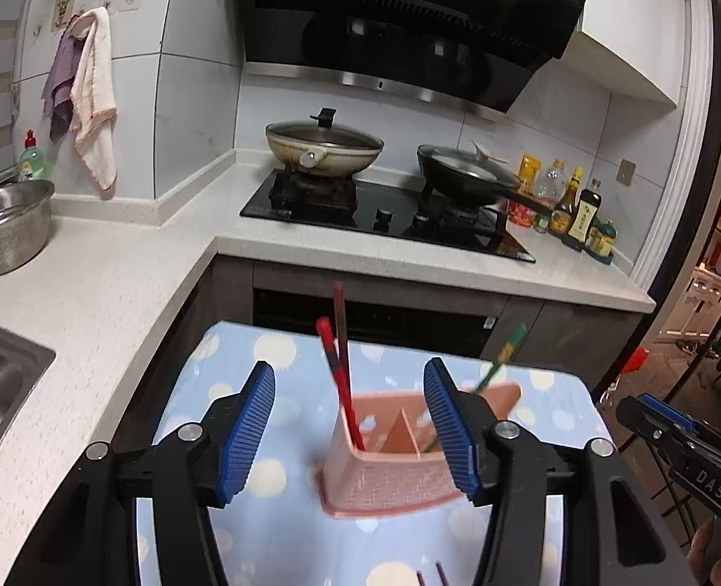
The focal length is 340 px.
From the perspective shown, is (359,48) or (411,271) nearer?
(411,271)

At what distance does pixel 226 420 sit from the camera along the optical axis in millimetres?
84

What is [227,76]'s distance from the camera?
797mm

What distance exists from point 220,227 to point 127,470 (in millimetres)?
654

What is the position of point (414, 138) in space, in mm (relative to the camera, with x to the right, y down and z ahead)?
(192, -537, 1086)

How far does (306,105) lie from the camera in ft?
3.289

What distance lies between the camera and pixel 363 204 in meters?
0.913

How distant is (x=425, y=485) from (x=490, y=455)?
242 millimetres

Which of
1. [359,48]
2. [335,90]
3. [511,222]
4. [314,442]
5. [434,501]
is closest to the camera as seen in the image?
[434,501]

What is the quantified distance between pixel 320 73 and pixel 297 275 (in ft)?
2.235

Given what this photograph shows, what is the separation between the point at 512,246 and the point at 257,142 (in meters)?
0.900

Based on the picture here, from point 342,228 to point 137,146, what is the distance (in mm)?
482

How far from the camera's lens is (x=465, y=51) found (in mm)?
780

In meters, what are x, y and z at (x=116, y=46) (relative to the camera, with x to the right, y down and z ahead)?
(-0.464, -0.466, 0.382)

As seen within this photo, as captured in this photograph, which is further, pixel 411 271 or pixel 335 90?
pixel 335 90

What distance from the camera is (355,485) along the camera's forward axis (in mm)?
253

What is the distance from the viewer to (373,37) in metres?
0.772

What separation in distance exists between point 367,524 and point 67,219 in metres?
0.829

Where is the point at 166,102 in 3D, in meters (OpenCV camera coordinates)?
(-0.381, -0.373, 0.507)

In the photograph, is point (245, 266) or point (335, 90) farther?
point (335, 90)

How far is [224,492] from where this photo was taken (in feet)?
0.210

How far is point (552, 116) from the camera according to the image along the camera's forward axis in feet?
3.392

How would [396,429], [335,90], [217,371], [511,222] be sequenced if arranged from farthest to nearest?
[511,222] → [335,90] → [217,371] → [396,429]
